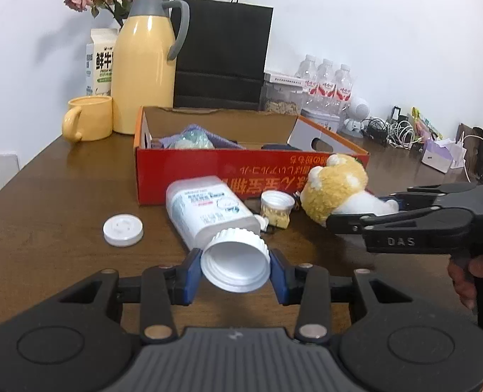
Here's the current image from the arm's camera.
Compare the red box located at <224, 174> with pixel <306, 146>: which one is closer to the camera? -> the red box located at <224, 174>
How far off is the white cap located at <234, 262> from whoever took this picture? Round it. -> approx. 15 centimetres
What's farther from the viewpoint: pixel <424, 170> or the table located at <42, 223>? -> pixel <424, 170>
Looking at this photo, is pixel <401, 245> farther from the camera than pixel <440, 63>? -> no
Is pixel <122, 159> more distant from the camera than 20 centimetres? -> yes
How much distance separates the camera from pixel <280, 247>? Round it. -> approx. 27 centimetres
